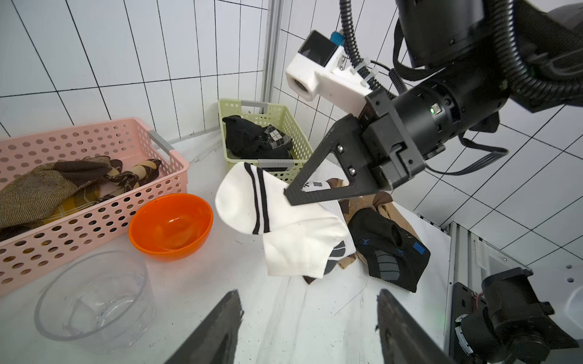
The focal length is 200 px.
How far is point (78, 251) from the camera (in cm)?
29.4
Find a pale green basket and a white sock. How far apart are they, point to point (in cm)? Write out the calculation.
Pale green basket: pixel (278, 116), depth ≈ 69.2 cm
White sock: pixel (302, 231), depth ≈ 19.5 cm
Difference in the image plane ≈ 26.4 cm
Depth difference = 69.2 - 19.5 = 49.7 cm
Straight-line distance = sqrt(difference in the image plane^2 + depth difference^2) = sqrt(26.4^2 + 49.7^2) = 56.3 cm
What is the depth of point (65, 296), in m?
0.211
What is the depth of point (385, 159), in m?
0.158
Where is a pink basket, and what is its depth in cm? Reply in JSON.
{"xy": [126, 133], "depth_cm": 43.7}
